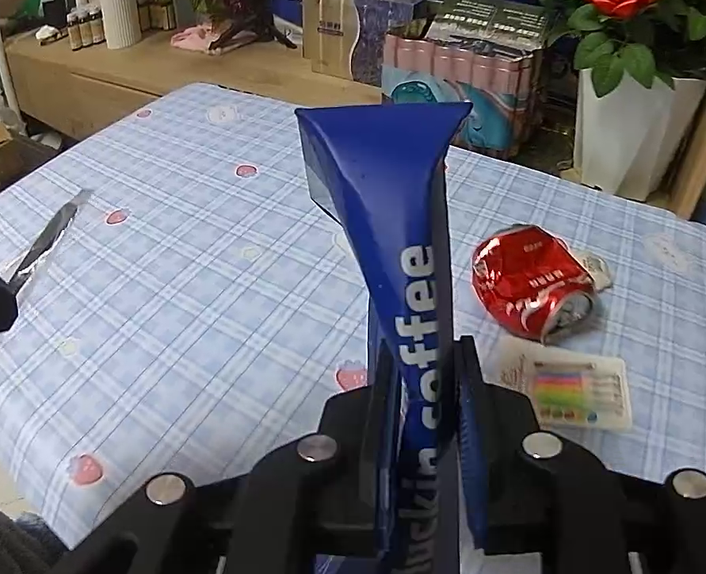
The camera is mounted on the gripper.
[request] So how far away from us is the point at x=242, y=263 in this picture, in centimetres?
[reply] about 43.8 cm
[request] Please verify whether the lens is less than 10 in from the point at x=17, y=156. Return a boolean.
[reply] false
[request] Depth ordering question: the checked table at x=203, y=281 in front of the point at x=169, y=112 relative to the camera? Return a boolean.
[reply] true
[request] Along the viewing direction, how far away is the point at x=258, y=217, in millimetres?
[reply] about 487 mm
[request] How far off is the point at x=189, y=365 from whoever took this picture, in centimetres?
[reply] about 35.8 cm
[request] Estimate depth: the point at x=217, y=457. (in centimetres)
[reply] about 30.5 cm
